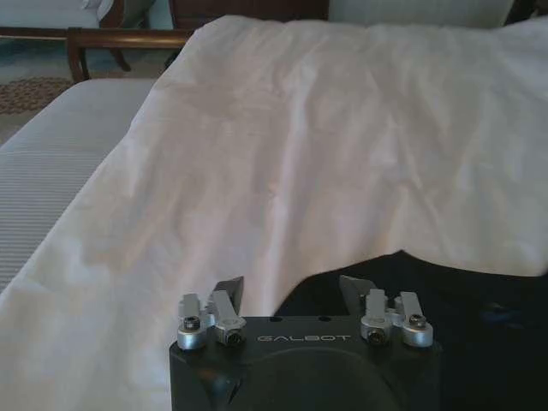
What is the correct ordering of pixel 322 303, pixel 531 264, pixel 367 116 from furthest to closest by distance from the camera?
1. pixel 367 116
2. pixel 531 264
3. pixel 322 303

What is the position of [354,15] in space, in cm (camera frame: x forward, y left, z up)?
(285.3, -67.8, 165.4)

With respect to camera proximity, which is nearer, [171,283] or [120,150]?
[171,283]

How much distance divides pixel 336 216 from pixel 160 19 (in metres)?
3.12

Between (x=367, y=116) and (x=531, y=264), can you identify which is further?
(x=367, y=116)

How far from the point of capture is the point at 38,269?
13.24 inches

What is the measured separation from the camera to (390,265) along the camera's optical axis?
35.3 cm

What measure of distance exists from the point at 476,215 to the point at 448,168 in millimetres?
107

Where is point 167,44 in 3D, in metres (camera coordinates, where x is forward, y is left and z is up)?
(1.194, 0.383, 0.591)

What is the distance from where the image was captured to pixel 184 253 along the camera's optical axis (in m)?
0.38

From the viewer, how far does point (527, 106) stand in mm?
671

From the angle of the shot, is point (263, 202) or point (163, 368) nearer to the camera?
point (163, 368)

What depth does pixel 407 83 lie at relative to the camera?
2.447ft

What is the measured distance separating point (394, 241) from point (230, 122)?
1.197ft

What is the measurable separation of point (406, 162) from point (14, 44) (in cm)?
354.4

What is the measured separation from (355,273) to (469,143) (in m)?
0.37

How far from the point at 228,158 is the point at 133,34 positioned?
0.98m

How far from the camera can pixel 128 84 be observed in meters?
1.16

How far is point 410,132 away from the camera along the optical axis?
1.894ft

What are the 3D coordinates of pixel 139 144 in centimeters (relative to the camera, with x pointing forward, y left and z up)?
(51.8, 20.8, 10.1)

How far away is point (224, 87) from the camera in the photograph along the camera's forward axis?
744mm

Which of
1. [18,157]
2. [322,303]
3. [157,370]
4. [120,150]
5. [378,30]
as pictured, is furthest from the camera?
[378,30]

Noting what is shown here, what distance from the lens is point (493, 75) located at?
2.588 feet
